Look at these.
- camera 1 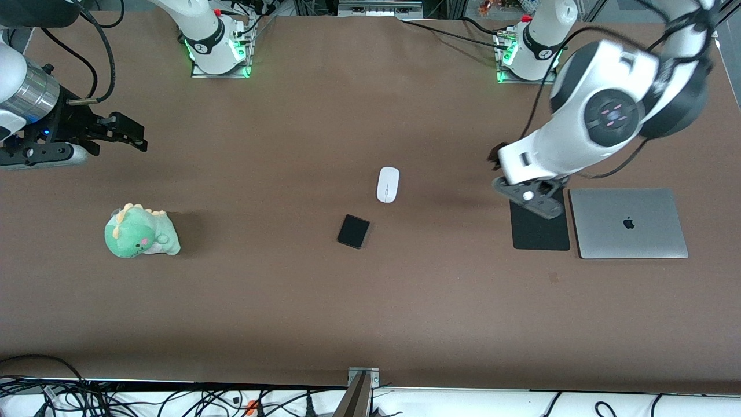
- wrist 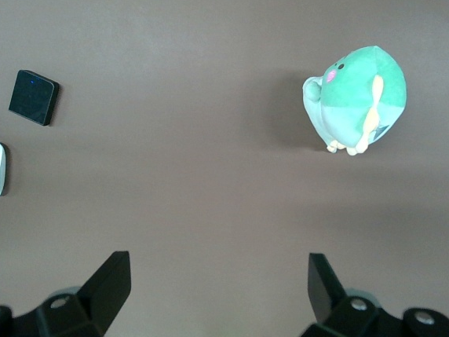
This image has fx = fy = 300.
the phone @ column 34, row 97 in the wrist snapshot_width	8 cm
